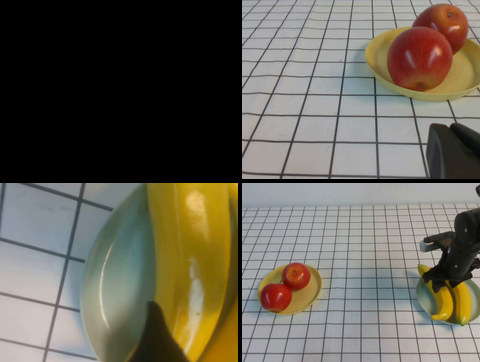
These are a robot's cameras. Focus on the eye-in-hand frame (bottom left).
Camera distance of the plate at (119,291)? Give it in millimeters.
180 mm
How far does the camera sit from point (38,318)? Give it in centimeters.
19.1 cm
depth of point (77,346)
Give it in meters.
0.199 m
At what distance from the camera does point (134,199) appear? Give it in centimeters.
15.9 cm
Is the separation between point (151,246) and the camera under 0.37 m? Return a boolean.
true
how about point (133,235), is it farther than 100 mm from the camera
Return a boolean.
true
